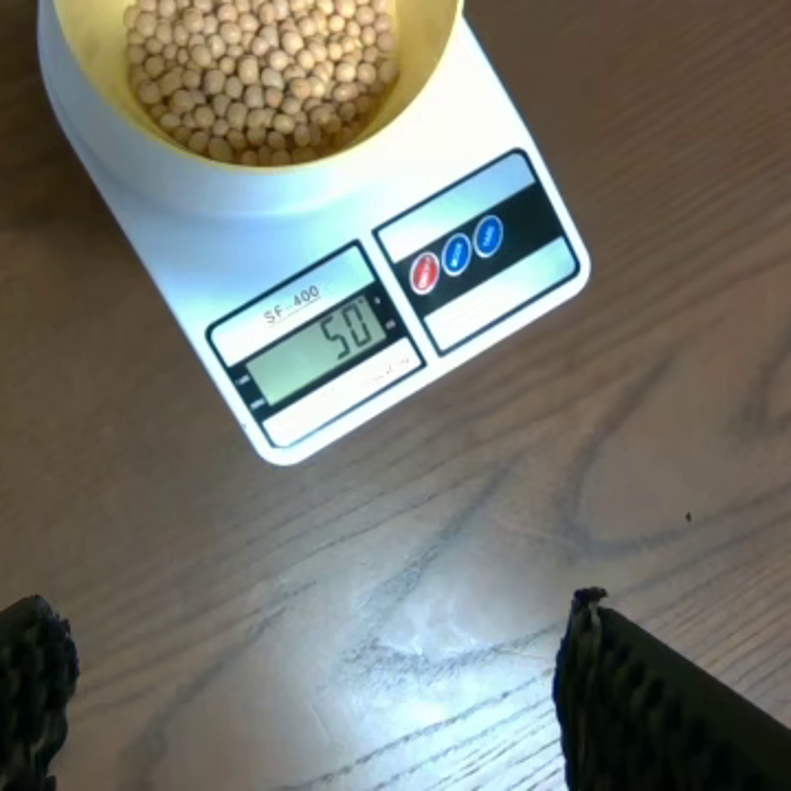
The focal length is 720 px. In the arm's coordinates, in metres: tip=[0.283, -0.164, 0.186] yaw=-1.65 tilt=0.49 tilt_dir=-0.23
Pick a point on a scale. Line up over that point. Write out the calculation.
Scale: at (370, 330)
Where the gripper would land: (278, 492)
Offset right in the picture: about 0.034 m
Offset up in the picture: about 0.064 m
Picture right, in the arm's axes = (cos(yaw), sin(yaw)) = (cos(-1.65), sin(-1.65)) = (-0.079, -0.997)
Picture up, in the arm's axes = (-sin(yaw), cos(yaw)) = (0.997, -0.079)
Move = offset right * picture right + offset up * picture up = 0.034 * (-0.079, -0.997) + 0.064 * (0.997, -0.079) = (0.061, -0.039) m
New position = tip + move = (0.283, -0.164) + (0.061, -0.039) = (0.344, -0.203) m
Distance to move = sqrt(0.061^2 + (-0.039)^2) = 0.072 m
Already lined up (within 0.02 m)? 0.072 >= 0.02, so no
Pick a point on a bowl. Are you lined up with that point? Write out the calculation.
Bowl: at (253, 80)
Where the gripper would land: (278, 492)
Offset right in the picture: about -0.011 m
Offset up in the picture: about 0.141 m
Picture right, in the arm's axes = (cos(yaw), sin(yaw)) = (cos(-1.65), sin(-1.65)) = (-0.079, -0.997)
Picture up, in the arm's axes = (-sin(yaw), cos(yaw)) = (0.997, -0.079)
Move = offset right * picture right + offset up * picture up = -0.011 * (-0.079, -0.997) + 0.141 * (0.997, -0.079) = (0.141, 0.000) m
New position = tip + move = (0.283, -0.164) + (0.141, 0.000) = (0.424, -0.164) m
Distance to move = sqrt(0.141^2 + 0.000^2) = 0.141 m
Lined up (within 0.02 m)? 0.141 >= 0.02, so no
